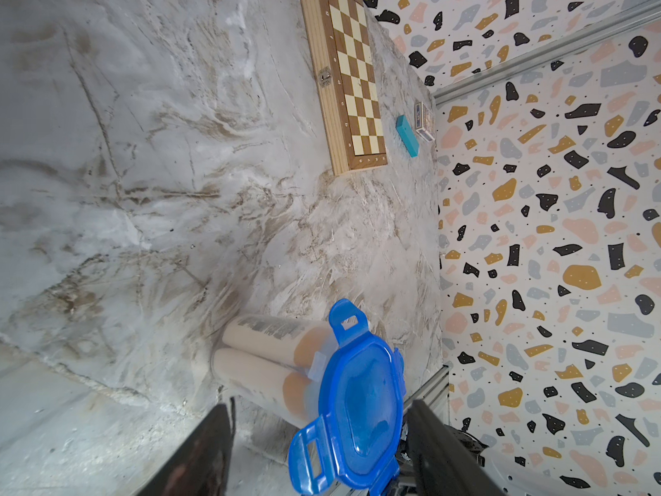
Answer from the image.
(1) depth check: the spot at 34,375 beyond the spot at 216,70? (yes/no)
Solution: No.
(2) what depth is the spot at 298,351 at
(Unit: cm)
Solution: Approximately 19.4 centimetres.
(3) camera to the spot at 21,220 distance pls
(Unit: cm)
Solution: Approximately 16.3 centimetres.
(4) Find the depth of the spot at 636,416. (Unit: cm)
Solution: Approximately 59.0 centimetres.
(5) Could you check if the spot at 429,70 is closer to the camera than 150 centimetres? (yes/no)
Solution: Yes.
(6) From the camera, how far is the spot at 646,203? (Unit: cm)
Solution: Approximately 59.5 centimetres.
